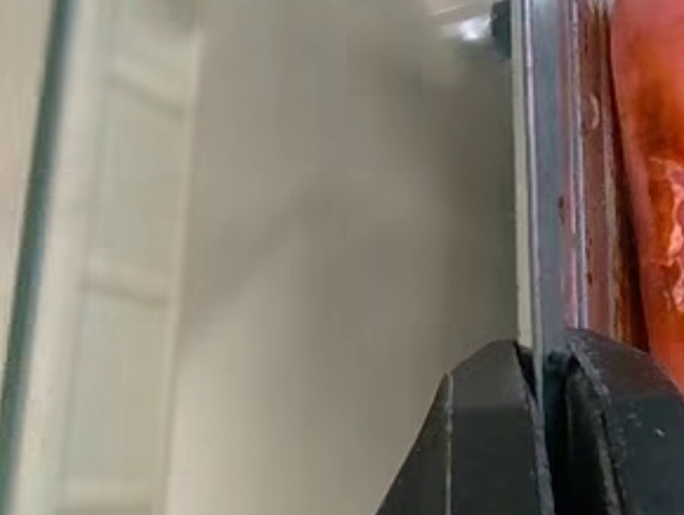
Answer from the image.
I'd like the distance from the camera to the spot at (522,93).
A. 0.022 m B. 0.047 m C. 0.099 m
C

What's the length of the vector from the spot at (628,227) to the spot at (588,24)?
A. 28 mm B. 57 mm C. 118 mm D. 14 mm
A

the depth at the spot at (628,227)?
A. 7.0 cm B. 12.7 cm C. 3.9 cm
B

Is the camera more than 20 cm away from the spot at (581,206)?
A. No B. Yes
A

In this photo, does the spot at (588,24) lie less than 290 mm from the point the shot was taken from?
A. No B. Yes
B

